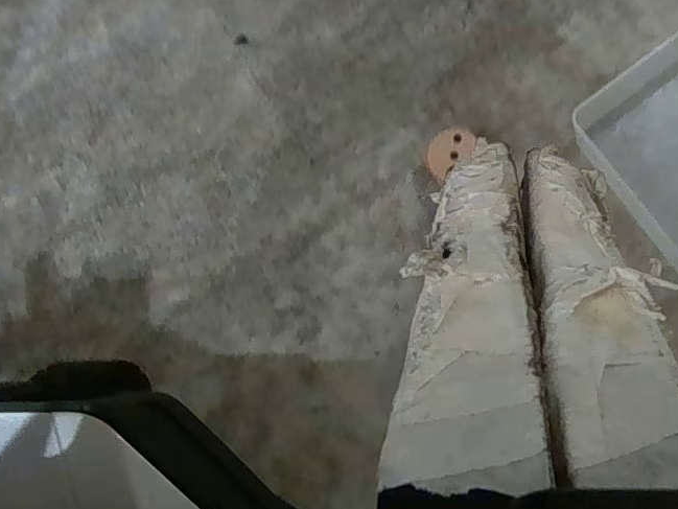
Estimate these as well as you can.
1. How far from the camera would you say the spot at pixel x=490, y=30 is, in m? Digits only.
0.604
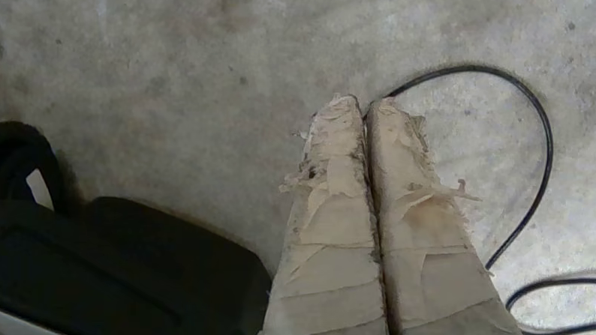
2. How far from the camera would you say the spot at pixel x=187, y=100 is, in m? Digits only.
0.468
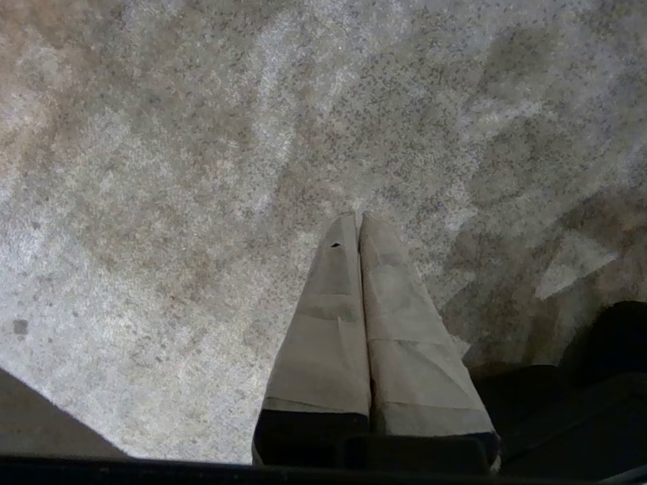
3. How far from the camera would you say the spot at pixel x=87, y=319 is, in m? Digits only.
0.509
